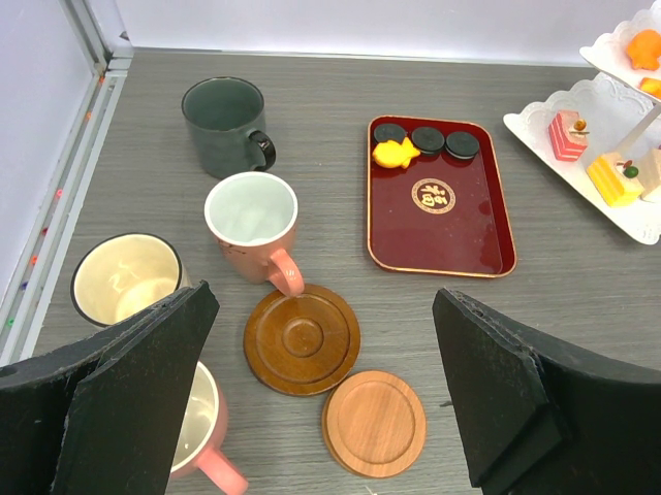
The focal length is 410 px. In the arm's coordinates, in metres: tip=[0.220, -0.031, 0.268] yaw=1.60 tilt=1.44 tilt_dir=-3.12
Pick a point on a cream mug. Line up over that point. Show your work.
Cream mug: at (129, 270)
Going straight down, the gripper lands at: (309, 419)
Error right in the picture ≈ -0.171 m
Error up in the picture ≈ 0.120 m
Picture right, in the arm's axes = (cos(yaw), sin(yaw)) = (cos(1.60), sin(1.60)) = (-0.029, 1.000)
Picture up, in the arm's axes = (-sin(yaw), cos(yaw)) = (-1.000, -0.029)
Move = error right × picture right + error up × picture up = -0.171 × (-0.029, 1.000) + 0.120 × (-1.000, -0.029) = (-0.115, -0.174) m
Target = tip + move = (0.220, -0.031) + (-0.115, -0.174) = (0.105, -0.205) m
Length of the move = √((-0.115)² + (-0.174)²) = 0.209 m
Lined up before the move (within 0.02 m)? 0.209 ≥ 0.02, so no
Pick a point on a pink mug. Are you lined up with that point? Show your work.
Pink mug: at (251, 206)
Going straight down, the gripper lands at: (309, 419)
Error right in the picture ≈ -0.063 m
Error up in the picture ≈ 0.188 m
Picture right, in the arm's axes = (cos(yaw), sin(yaw)) = (cos(1.60), sin(1.60)) = (-0.029, 1.000)
Picture up, in the arm's axes = (-sin(yaw), cos(yaw)) = (-1.000, -0.029)
Move = error right × picture right + error up × picture up = -0.063 × (-0.029, 1.000) + 0.188 × (-1.000, -0.029) = (-0.186, -0.068) m
Target = tip + move = (0.220, -0.031) + (-0.186, -0.068) = (0.034, -0.099) m
Length of the move = √((-0.186)² + (-0.068)²) = 0.198 m
Lined up (within 0.02 m)? 0.198 ≥ 0.02, so no
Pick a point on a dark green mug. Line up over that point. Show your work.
Dark green mug: at (221, 107)
Going straight down, the gripper lands at: (309, 419)
Error right in the picture ≈ -0.114 m
Error up in the picture ≈ 0.340 m
Picture right, in the arm's axes = (cos(yaw), sin(yaw)) = (cos(1.60), sin(1.60)) = (-0.029, 1.000)
Picture up, in the arm's axes = (-sin(yaw), cos(yaw)) = (-1.000, -0.029)
Move = error right × picture right + error up × picture up = -0.114 × (-0.029, 1.000) + 0.340 × (-1.000, -0.029) = (-0.337, -0.124) m
Target = tip + move = (0.220, -0.031) + (-0.337, -0.124) = (-0.117, -0.155) m
Length of the move = √((-0.337)² + (-0.124)²) = 0.359 m
Lined up before the move (within 0.02 m)? 0.359 ≥ 0.02, so no
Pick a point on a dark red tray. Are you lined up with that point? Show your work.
Dark red tray: at (467, 241)
Going straight down, the gripper lands at: (309, 419)
Error right in the picture ≈ 0.180 m
Error up in the picture ≈ 0.194 m
Picture right, in the arm's axes = (cos(yaw), sin(yaw)) = (cos(1.60), sin(1.60)) = (-0.029, 1.000)
Picture up, in the arm's axes = (-sin(yaw), cos(yaw)) = (-1.000, -0.029)
Move = error right × picture right + error up × picture up = 0.180 × (-0.029, 1.000) + 0.194 × (-1.000, -0.029) = (-0.199, 0.174) m
Target = tip + move = (0.220, -0.031) + (-0.199, 0.174) = (0.021, 0.143) m
Length of the move = √((-0.199)² + 0.174²) = 0.264 m
Lined up (within 0.02 m)? 0.264 ≥ 0.02, so no
